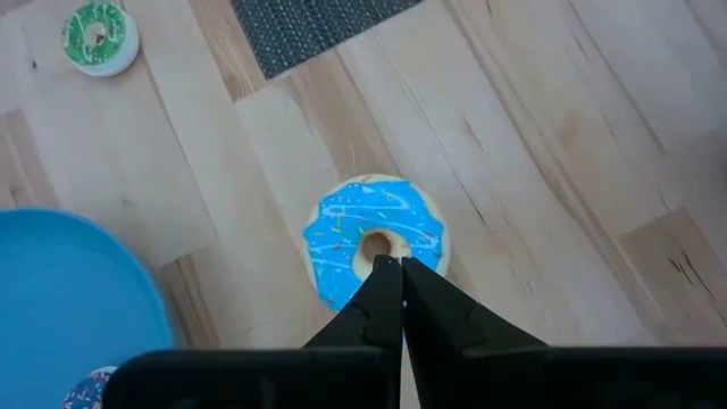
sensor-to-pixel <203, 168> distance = 24.3 cm.
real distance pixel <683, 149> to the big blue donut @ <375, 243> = 19.4 cm.
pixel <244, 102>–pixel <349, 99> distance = 7.1 cm.
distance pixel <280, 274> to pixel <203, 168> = 8.7 cm.
